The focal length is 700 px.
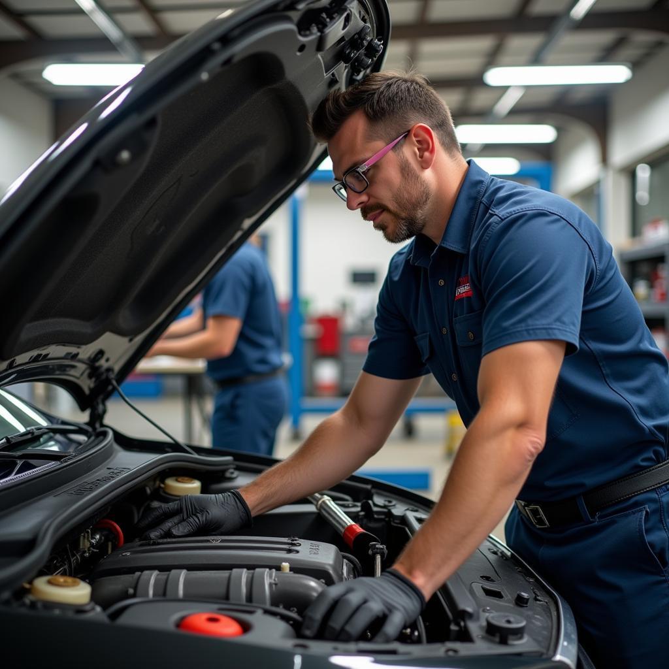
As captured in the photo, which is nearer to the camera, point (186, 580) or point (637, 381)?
point (186, 580)

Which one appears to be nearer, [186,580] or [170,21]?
[186,580]

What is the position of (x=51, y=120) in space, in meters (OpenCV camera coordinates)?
(-3.78, -2.86, 9.37)

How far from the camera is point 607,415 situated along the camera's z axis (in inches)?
45.9

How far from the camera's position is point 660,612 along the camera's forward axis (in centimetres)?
114

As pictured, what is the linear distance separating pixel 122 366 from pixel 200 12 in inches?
226

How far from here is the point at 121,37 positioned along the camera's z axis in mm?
6543

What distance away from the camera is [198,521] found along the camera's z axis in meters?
1.27

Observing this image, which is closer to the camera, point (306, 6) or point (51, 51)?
point (306, 6)

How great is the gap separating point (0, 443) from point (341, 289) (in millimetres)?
12040

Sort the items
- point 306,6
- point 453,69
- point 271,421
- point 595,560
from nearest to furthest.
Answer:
point 306,6
point 595,560
point 271,421
point 453,69

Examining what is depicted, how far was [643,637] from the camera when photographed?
1142 mm

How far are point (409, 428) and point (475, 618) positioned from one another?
5.56 m

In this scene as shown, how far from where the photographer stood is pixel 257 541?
3.83ft

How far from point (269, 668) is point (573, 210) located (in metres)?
0.84

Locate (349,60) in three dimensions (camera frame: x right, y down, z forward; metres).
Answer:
(0.03, -0.50, 1.28)

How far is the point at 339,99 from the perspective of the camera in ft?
4.10

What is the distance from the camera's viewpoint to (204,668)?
77 centimetres

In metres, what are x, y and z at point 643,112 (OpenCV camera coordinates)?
(3.53, -2.54, 8.00)

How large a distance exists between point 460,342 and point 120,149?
662 mm

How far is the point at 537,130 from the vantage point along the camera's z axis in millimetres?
8648

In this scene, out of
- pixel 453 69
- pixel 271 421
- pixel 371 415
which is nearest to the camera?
pixel 371 415

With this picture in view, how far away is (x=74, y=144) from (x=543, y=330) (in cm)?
66
